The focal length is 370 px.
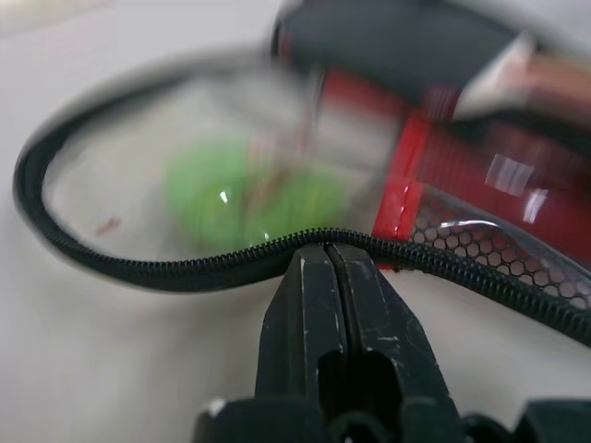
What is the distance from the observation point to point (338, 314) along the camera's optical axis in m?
0.07

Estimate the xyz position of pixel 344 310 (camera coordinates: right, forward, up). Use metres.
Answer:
(0.009, 0.066, -0.016)

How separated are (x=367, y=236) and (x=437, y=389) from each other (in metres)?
0.04

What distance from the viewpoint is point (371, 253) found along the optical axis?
95mm

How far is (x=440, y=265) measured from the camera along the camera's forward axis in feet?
0.29

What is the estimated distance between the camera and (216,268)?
0.09 m

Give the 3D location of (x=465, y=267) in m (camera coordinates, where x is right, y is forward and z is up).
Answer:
(0.040, 0.086, -0.010)

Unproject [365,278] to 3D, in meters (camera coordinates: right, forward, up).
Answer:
(0.014, 0.073, -0.011)

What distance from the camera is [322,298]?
0.07m

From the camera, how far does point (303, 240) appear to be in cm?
9.4

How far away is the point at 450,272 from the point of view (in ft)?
0.29

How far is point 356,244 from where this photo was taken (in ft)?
0.31

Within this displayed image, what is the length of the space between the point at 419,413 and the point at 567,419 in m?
0.02

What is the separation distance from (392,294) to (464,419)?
0.02 meters

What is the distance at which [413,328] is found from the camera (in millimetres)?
65
